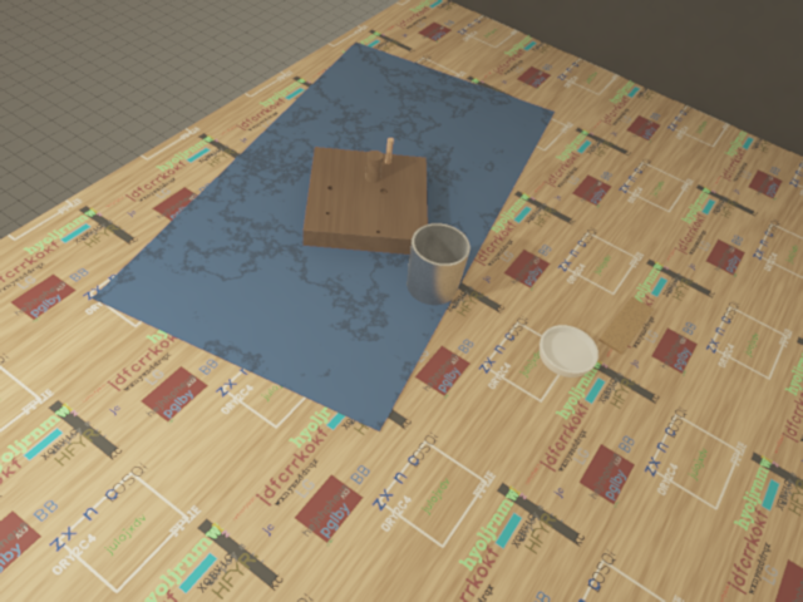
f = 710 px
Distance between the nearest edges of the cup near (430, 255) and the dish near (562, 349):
10.5 centimetres
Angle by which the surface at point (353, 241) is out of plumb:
1 deg
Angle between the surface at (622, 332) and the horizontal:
0 deg
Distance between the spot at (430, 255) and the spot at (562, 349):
17.8 centimetres
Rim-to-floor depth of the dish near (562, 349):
0.8 centimetres
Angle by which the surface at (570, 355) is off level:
0 deg
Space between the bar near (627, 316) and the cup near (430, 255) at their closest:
16.4 centimetres
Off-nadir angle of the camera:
41 deg
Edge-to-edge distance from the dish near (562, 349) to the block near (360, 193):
16.6 centimetres
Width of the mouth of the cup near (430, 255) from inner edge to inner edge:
5.8 centimetres
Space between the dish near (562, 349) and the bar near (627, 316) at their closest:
1.5 centimetres
